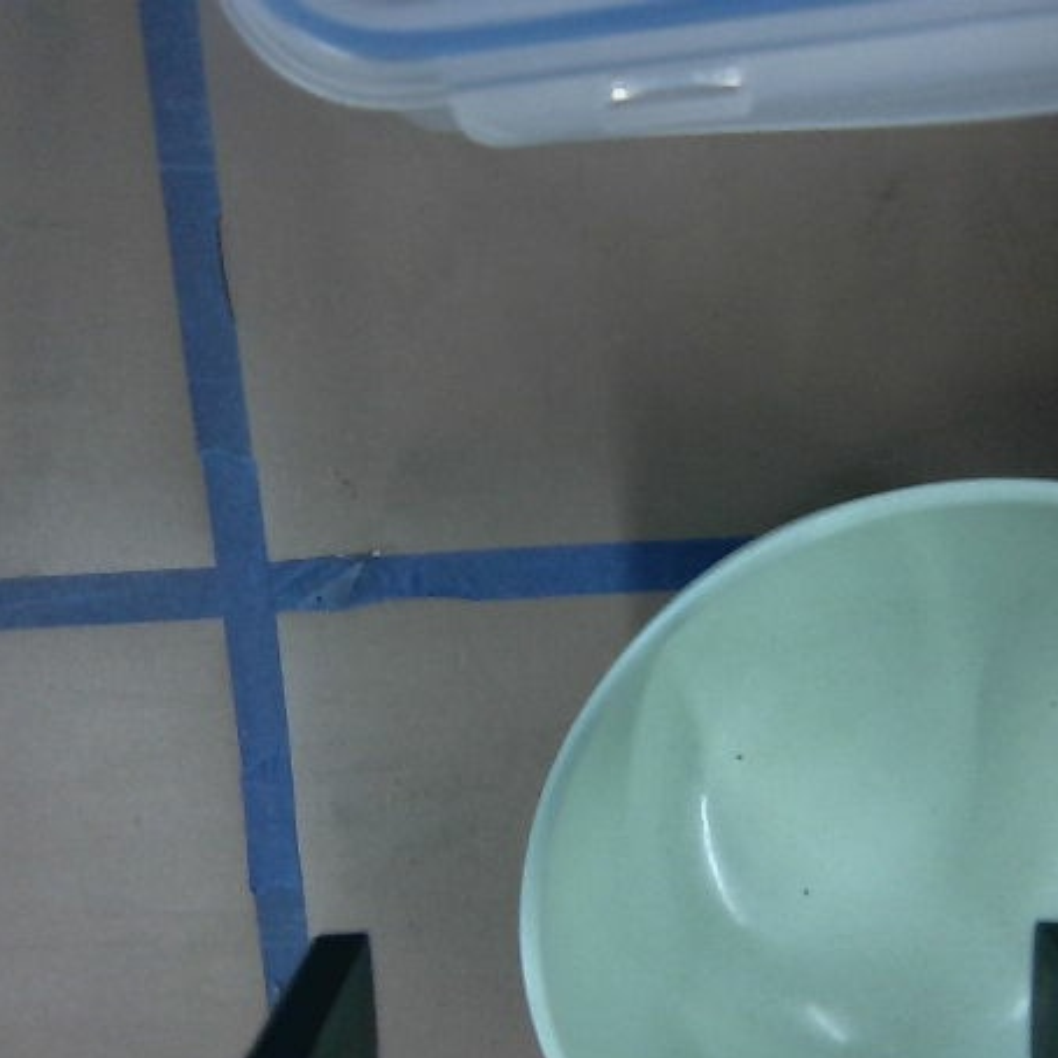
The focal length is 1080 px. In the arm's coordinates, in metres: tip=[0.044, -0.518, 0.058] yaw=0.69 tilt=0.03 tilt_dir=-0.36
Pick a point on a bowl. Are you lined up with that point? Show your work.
Bowl: at (949, 716)
Spot straight below the gripper: (674, 833)
Error right in the image: about 0.054 m
Error up in the image: about 0.019 m
Image right, in the arm's axes = (cos(yaw), sin(yaw)) = (cos(0.69), sin(0.69)) = (0.771, 0.637)
Image up, in the arm's axes = (-sin(yaw), cos(yaw)) = (-0.637, 0.771)
Move = error right * image right + error up * image up = 0.054 * (0.771, 0.637) + 0.019 * (-0.637, 0.771) = (0.030, 0.049) m
New position = tip + move = (0.044, -0.518) + (0.030, 0.049) = (0.074, -0.469) m
Length of the move = sqrt(0.030^2 + 0.049^2) = 0.057 m
Lined up (within 0.02 m)? 0.057 >= 0.02, so no
